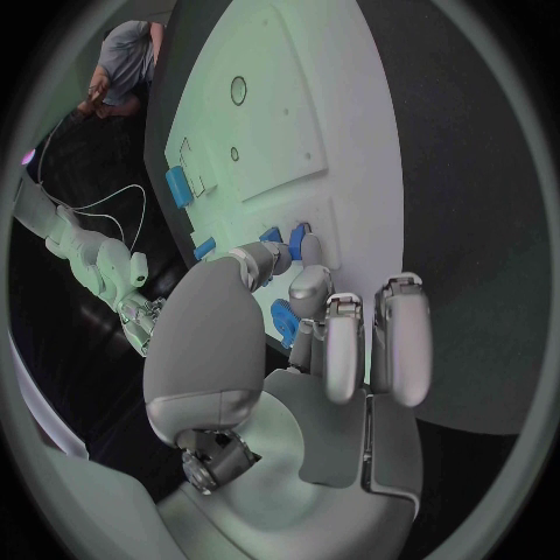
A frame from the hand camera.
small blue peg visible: Yep.
